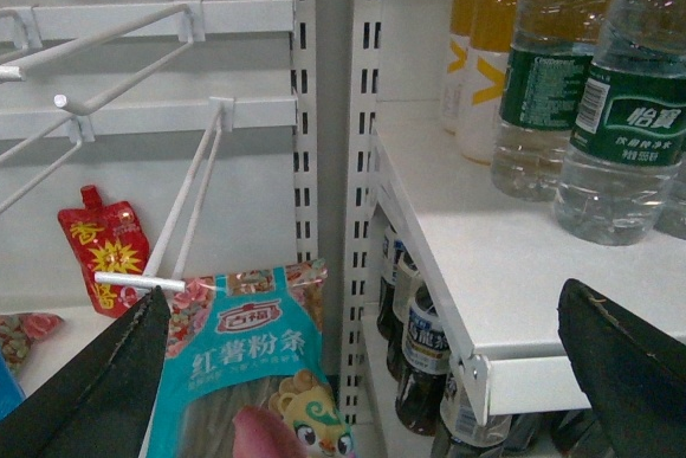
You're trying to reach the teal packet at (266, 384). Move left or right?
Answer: It's left for the teal packet at (266, 384).
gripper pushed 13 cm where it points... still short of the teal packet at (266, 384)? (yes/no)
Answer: Yes.
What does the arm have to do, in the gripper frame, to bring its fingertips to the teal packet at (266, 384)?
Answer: Move the gripper 6.0 cm to the left, 31.0 cm down and 23.1 cm forward.
